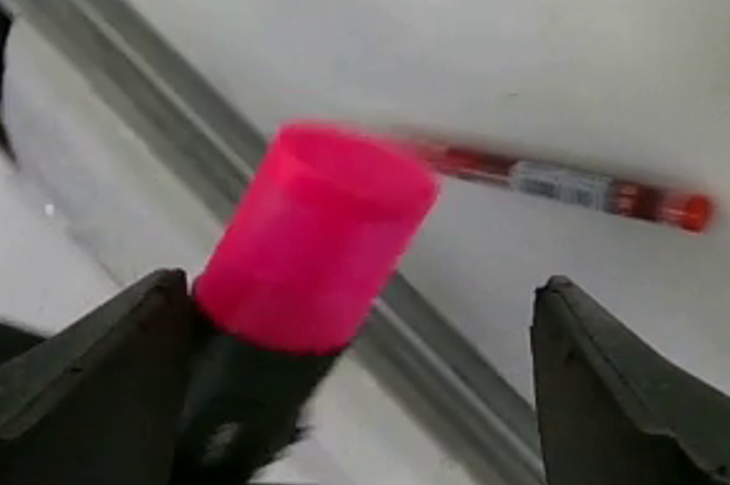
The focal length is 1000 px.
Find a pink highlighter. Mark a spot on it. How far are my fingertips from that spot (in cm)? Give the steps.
Where the fingertips would meet: pixel (359, 294), depth ~ 14.9 cm
Pink highlighter: pixel (329, 218), depth ~ 14.4 cm
Ahead = object depth - fingertip depth = 14.4 - 14.9 = -0.5 cm
Right of the fingertips ~ -0.4 cm
Down from the fingertips ~ -1.2 cm
Distance = sqrt(ahead**2 + right**2 + down**2) = sqrt((-0.5)**2 + (-0.4)**2 + (-1.2)**2) = 1.4 cm
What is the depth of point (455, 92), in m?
0.301
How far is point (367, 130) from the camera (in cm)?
33.8
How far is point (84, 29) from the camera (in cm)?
42.8
